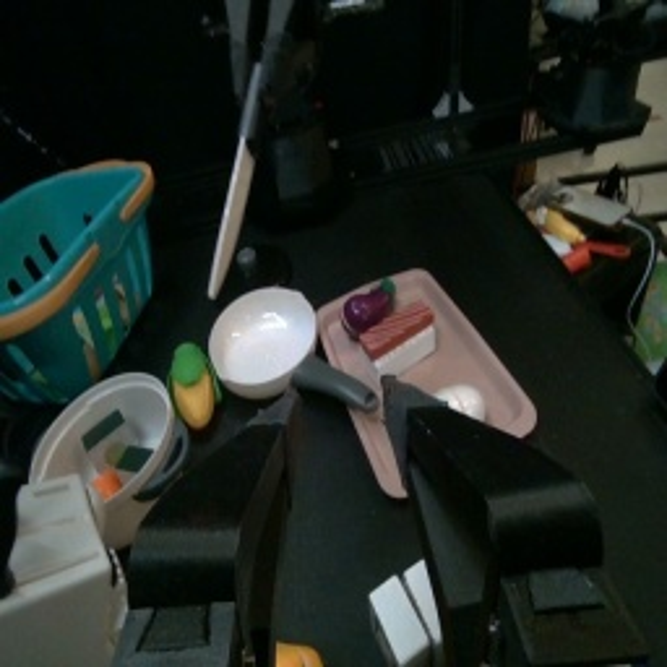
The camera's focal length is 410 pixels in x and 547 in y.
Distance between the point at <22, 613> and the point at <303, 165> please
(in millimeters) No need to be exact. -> 546 mm.
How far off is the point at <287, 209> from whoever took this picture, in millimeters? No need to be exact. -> 635 mm.
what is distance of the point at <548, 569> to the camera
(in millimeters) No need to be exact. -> 72 mm.
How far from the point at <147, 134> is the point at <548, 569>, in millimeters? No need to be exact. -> 845 mm.
